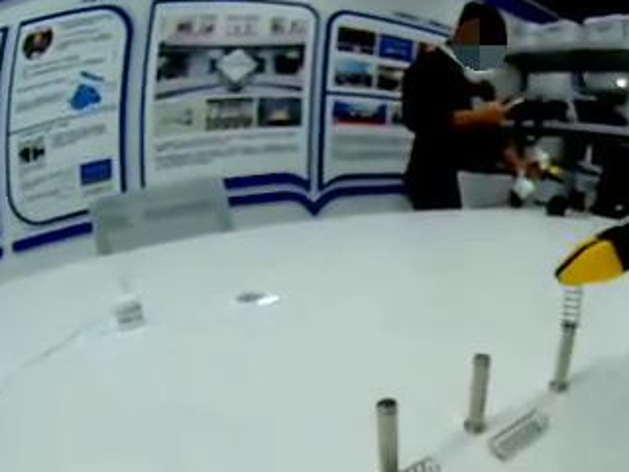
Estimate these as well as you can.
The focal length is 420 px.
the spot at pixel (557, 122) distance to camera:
215.7 centimeters.
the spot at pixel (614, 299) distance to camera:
49.3 centimeters.
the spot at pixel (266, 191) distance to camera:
235.4 centimeters.
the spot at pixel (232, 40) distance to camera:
209.3 centimeters.
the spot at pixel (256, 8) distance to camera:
210.3 centimeters.
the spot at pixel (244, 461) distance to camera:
24.8 centimeters.
